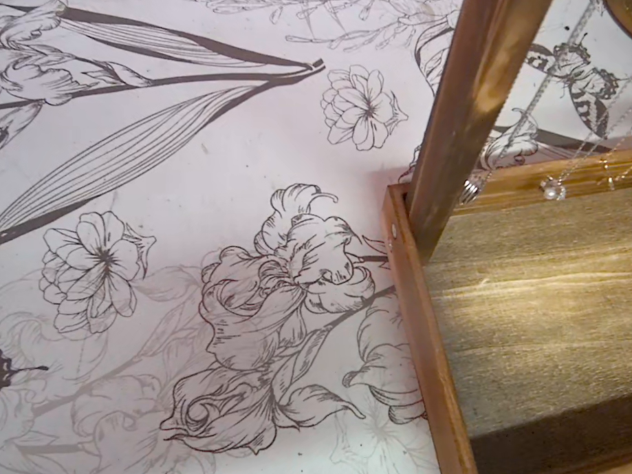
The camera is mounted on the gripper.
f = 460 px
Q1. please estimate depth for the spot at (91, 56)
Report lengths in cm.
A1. 32.5 centimetres

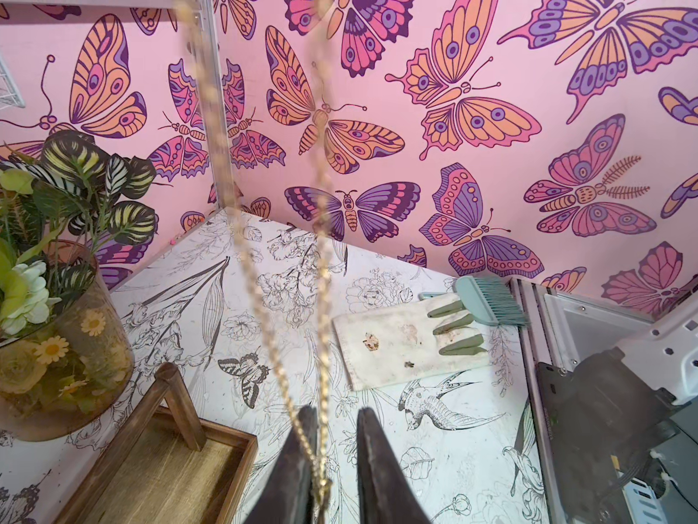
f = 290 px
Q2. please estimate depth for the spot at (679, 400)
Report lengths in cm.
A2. 30.0 centimetres

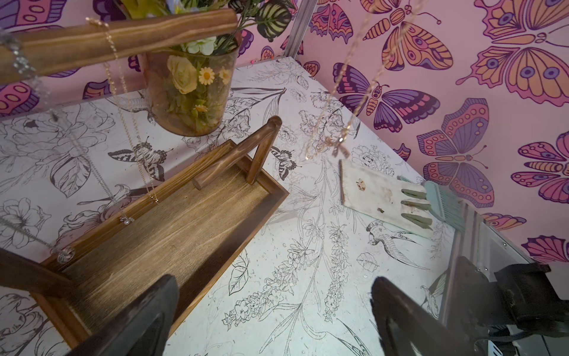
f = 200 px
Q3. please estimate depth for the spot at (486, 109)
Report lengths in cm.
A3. 48.6 centimetres

